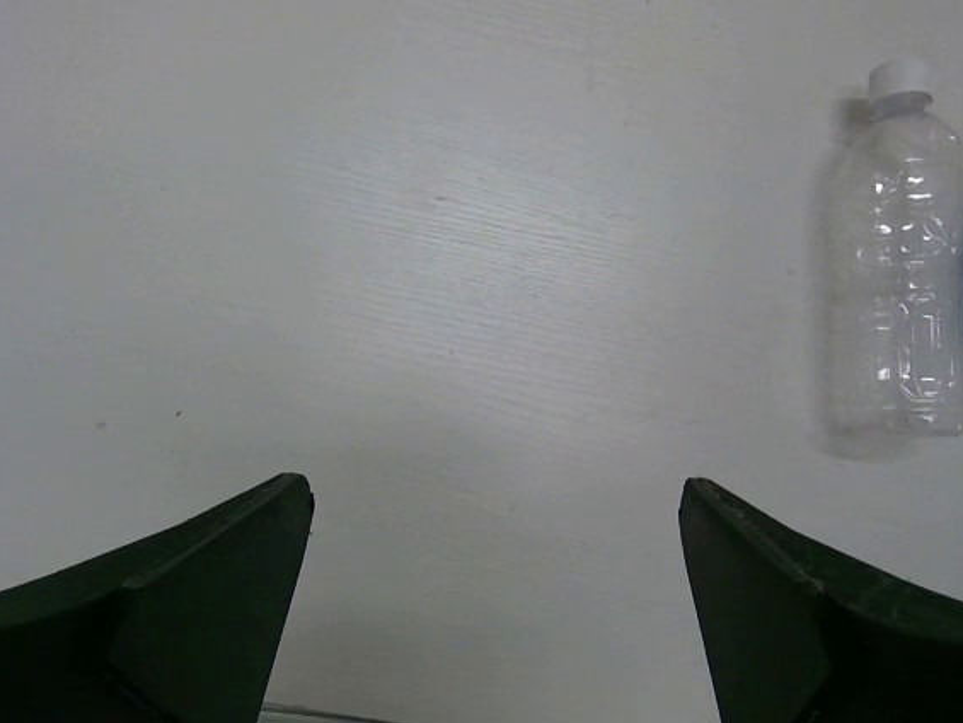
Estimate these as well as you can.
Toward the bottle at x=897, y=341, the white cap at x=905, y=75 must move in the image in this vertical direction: down.
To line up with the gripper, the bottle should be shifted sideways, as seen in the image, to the left.
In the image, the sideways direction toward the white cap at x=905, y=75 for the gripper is right.
